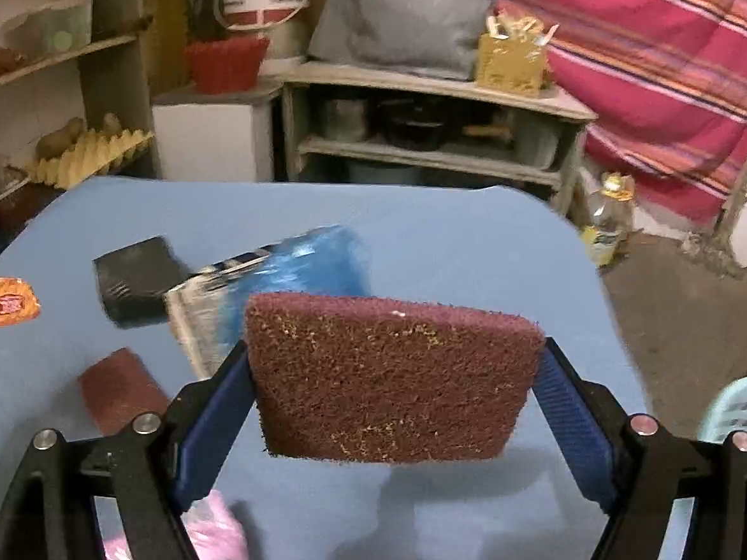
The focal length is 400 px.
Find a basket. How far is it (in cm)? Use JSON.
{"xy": [219, 64], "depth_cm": 81.5}
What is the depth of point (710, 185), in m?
1.204
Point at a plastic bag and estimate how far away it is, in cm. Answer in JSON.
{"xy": [326, 260], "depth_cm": 23.0}
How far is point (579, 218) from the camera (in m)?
1.176
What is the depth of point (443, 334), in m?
0.097
